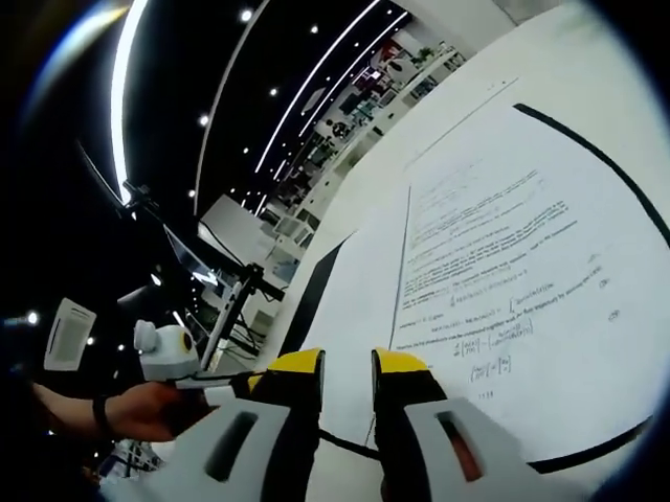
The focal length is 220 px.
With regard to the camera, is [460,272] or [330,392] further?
[330,392]

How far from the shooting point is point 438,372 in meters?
0.101

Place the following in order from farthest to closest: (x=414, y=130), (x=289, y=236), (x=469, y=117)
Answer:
1. (x=289, y=236)
2. (x=414, y=130)
3. (x=469, y=117)

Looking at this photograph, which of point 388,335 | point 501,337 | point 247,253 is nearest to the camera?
point 501,337

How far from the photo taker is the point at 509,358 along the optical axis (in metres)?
0.071

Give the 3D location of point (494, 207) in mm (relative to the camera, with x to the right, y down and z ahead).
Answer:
(110, -35, 131)

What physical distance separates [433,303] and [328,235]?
18.52 inches

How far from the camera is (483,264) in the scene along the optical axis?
0.118 m

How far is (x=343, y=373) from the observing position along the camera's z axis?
0.567 feet

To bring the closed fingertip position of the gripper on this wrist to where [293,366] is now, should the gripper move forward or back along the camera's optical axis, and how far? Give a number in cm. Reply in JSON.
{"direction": "back", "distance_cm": 3.9}

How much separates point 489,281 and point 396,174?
344 mm

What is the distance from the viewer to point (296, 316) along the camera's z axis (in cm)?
40.5

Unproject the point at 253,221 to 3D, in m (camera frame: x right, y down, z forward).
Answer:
(-1.933, -0.750, 4.480)

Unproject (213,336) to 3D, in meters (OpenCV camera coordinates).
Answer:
(-0.305, 0.189, 0.430)

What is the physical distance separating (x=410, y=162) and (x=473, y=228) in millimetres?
275

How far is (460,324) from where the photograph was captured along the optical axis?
109 millimetres

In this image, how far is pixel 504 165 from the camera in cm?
13.9

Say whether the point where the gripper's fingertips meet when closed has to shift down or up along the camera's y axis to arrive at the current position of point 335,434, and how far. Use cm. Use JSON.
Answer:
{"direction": "down", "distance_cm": 7.3}

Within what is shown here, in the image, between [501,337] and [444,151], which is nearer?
[501,337]

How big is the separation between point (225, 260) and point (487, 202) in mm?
683

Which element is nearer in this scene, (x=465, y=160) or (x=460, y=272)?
(x=460, y=272)

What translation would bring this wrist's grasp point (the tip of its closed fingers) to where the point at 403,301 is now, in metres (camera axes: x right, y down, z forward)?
(0.044, -0.026, 0.042)

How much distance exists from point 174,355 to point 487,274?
0.978ft

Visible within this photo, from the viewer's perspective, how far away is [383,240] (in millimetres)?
268

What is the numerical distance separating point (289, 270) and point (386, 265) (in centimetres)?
385.6

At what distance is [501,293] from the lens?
0.313 ft

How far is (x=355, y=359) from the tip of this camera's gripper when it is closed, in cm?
5.5
